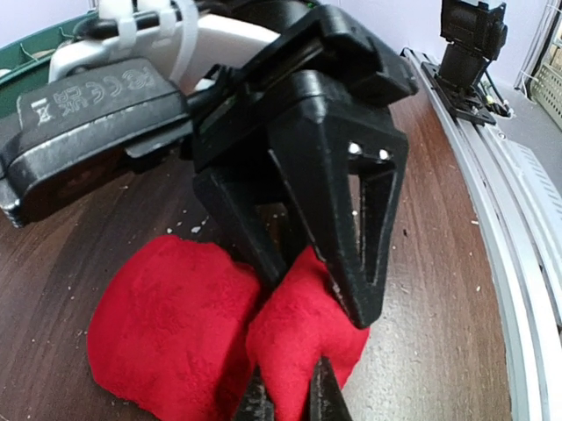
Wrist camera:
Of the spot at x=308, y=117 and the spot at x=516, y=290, the spot at x=516, y=290 is lower.
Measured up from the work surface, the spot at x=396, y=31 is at 3 cm.
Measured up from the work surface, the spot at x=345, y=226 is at 6 cm.
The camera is 13 cm above the work surface.
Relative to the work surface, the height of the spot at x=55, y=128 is 10 cm.
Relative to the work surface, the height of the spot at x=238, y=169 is 5 cm.
